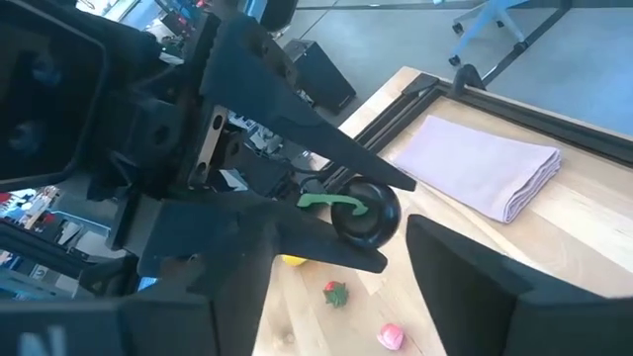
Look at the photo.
depth at the flat pale folded sheet at (486, 173) - 451mm
longest side of the flat pale folded sheet at (486, 173) - 232mm
3D dist the cherry at (368, 214) to the flat pale folded sheet at (486, 173) - 400mm
depth of the cherry at (368, 214) - 119mm
